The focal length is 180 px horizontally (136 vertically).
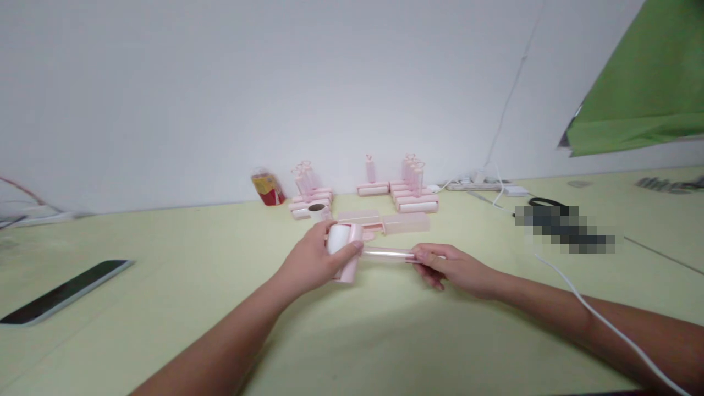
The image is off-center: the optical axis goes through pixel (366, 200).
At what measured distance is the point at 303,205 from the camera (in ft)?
1.729

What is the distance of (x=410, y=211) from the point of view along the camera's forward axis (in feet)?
1.628

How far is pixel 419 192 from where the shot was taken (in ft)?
1.648

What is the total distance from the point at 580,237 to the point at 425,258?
1.970 feet

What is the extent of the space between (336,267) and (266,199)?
526 mm

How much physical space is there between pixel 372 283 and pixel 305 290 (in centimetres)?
13.1

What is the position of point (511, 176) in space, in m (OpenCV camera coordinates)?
(0.516, -0.113, 0.638)

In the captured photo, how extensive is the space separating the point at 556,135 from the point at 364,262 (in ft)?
2.681

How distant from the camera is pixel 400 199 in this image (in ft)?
1.650

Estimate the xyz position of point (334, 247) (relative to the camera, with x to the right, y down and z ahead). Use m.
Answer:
(-0.053, 0.099, 0.285)

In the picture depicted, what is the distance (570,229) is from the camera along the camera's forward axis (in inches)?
20.81

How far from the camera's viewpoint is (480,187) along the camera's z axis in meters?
0.631

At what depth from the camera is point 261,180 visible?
595 millimetres

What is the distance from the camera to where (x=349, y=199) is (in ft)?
2.977

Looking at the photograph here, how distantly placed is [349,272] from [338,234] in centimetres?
7.6

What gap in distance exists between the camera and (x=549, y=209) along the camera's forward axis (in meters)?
0.580

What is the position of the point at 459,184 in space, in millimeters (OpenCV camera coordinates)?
(330, -75, 643)
